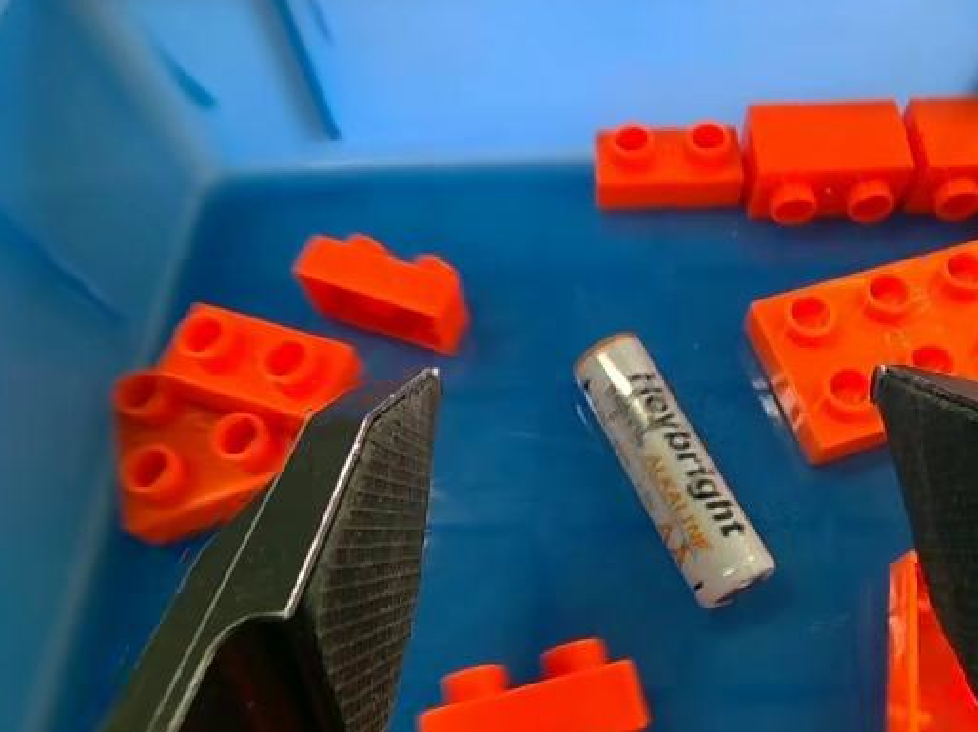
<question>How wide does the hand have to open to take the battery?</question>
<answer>14 mm</answer>
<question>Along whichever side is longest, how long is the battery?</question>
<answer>50 mm</answer>
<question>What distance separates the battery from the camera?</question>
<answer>129 mm</answer>
